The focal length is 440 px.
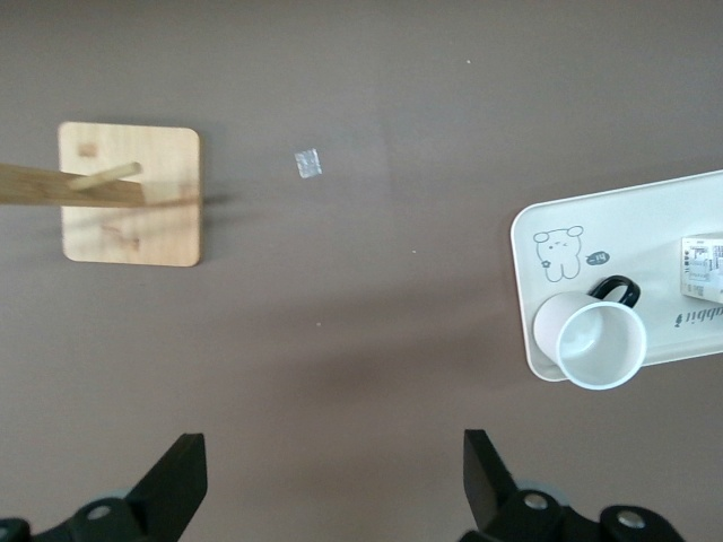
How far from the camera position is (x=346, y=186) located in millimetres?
516

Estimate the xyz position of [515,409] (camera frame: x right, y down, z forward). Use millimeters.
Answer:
(191, 169, 554)

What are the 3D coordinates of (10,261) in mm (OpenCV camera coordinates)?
(-431, -18, 528)

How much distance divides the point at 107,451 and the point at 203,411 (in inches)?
5.48

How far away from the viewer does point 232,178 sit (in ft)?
1.69

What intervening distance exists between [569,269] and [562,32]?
272 millimetres

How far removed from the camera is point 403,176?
1.687 ft

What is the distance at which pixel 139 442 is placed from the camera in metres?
0.56

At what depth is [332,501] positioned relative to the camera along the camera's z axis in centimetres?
57.0

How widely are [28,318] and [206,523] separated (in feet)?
1.13

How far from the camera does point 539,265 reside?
0.53 m

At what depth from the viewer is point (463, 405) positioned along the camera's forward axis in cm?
55.3

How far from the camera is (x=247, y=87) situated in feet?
1.64

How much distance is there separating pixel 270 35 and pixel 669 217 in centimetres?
51.4

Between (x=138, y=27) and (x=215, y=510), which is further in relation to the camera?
(x=215, y=510)

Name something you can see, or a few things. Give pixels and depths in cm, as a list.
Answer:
- tray [532, 244]: 52.4 cm
- cup [602, 344]: 53.6 cm

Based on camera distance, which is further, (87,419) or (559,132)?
(87,419)
